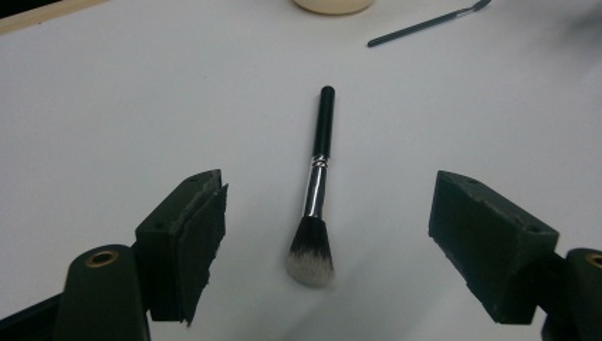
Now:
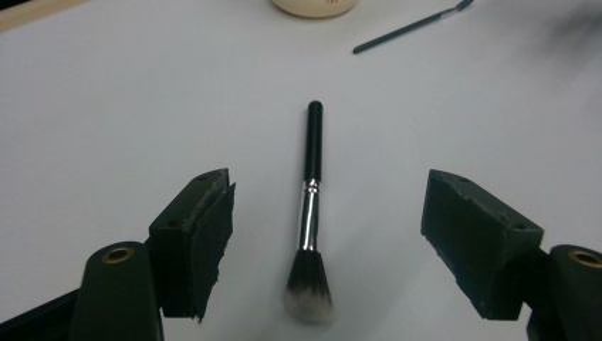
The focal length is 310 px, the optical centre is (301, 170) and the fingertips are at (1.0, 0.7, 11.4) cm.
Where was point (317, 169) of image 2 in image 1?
[326, 148]
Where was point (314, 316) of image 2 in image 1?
[315, 277]
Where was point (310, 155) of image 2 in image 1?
[319, 135]
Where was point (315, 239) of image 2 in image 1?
[321, 209]
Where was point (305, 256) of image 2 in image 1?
[310, 222]
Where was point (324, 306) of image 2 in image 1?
[325, 268]
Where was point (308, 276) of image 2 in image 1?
[312, 239]
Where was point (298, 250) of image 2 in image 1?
[303, 217]
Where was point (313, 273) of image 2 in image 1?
[316, 237]
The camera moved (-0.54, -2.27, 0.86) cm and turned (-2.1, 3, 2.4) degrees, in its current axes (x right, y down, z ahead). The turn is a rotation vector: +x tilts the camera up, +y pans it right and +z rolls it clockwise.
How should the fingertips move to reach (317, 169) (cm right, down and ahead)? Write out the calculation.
Match in image 1: (326, 148)
Lens distortion: small
Without the rotation = (326, 148) rotated by (2.1, -3, -2.4) degrees = (309, 136)
Shift in y = 136 − 169 = -33 px
Pixels from centre = 136 − 170 = -34 px
Depth = (focal length × move down − pixels from centre × move ahead) ÷ shift = (310 × (-2.27) − (-34) × 0.86) ÷ (-33) = (-703.7 − (-29.24)) ÷ (-33) = -674.46 ÷ (-33) = 20.4 cm
Right of the camera = (x − centre x) × depth ÷ focal length = (317 − 301) × 20.4 ÷ 310 = 1.1 cm
Down from the camera = (y − centre y) × depth ÷ focal length = (169 − 170) × 20.4 ÷ 310 = -0.1 cm
Offset = (right, down, depth) − fingertips = (1.1, -0.1, 20.4) − (1.0, 0.7, 11.4) = (0.1, -0.8, 9.0) cm
Would closing now pinch that exact spot? no
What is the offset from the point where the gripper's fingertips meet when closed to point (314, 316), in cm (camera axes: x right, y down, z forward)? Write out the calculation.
Match in image 1: (315, 277)
Lens distortion: small
Without the rotation = (315, 277) rotated by (2.1, -3, -2.4) degrees = (303, 264)
Shift in y = 264 − 316 = -52 px
Pixels from centre = 264 − 170 = 94 px
Depth = (focal length × move down − pixels from centre × move ahead) ÷ shift = (310 × (-2.27) − 94 × 0.86) ÷ (-52) = (-703.7 − 80.84) ÷ (-52) = -784.54 ÷ (-52) = 15.1 cm
Right of the camera = (x − centre x) × depth ÷ focal length = (314 − 301) × 15.1 ÷ 310 = 0.6 cm
Down from the camera = (y − centre y) × depth ÷ focal length = (316 − 170) × 15.1 ÷ 310 = 7.1 cm
Offset = (right, down, depth) − fingertips = (0.6, 7.1, 15.1) − (1.0, 0.7, 11.4) = (-0.4, 6.4, 3.7) cm
Would closing now pinch that exact spot? no
